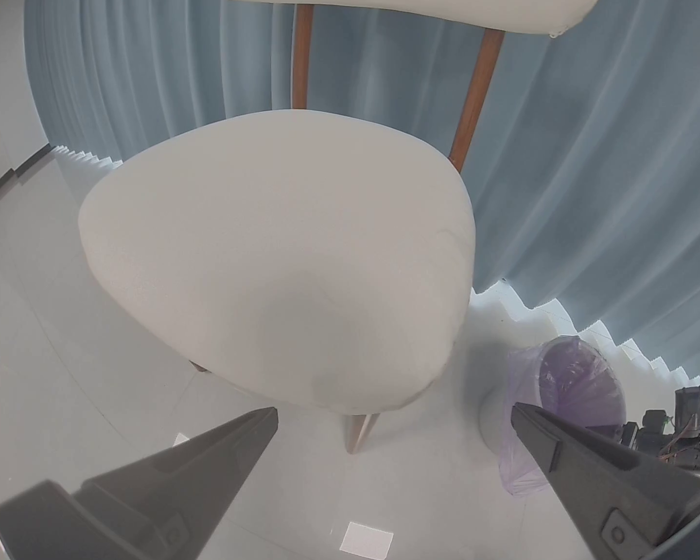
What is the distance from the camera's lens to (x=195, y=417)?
0.463 metres

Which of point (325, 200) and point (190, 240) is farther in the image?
point (325, 200)

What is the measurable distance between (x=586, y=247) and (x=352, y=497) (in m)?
0.737

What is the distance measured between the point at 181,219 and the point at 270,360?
5.45 inches

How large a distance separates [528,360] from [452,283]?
1.089ft

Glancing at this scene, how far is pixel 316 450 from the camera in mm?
444

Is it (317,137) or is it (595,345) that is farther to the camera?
(595,345)

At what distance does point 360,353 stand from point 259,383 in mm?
55

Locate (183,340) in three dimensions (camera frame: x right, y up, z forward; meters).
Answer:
(-0.095, -0.033, 0.129)

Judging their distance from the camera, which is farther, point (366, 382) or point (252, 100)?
point (252, 100)

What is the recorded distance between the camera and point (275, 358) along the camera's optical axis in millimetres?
124

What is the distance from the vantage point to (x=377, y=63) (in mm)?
373

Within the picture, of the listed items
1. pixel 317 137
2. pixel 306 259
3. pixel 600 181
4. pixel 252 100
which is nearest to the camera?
pixel 306 259

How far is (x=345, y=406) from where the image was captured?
0.120 metres

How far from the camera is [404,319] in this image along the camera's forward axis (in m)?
0.138

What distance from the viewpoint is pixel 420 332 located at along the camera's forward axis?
13.4 cm

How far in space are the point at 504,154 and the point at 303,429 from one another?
2.425ft

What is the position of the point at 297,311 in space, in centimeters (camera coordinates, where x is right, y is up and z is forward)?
(-2.9, -1.7, 13.8)

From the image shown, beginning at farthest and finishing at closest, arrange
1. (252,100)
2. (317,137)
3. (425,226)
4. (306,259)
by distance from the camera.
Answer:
(252,100) → (317,137) → (425,226) → (306,259)

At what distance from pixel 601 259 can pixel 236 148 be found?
2.823 feet

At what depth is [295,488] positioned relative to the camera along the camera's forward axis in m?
0.395

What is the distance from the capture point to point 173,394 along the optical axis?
48.5cm

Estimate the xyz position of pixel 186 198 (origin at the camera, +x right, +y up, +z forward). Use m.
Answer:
(-0.142, 0.070, 0.196)
